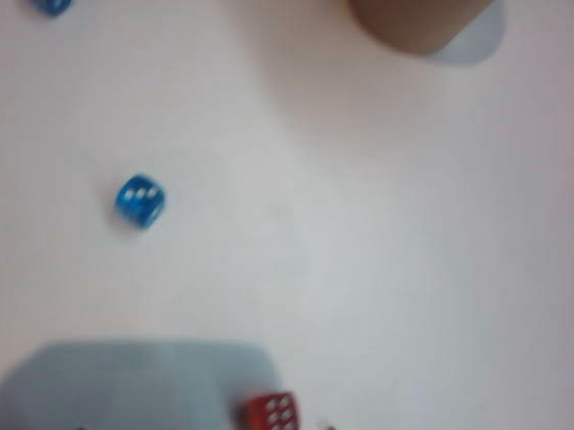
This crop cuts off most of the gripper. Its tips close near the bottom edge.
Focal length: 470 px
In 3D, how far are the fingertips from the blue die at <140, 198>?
0.073 m

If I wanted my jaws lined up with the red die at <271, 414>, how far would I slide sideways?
Right by 0.014 m

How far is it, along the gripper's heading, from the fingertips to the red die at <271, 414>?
0.026 m

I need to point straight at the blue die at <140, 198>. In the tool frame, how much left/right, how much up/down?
Left by 0.026 m, up by 0.020 m

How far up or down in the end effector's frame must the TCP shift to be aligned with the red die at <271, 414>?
Down by 0.028 m

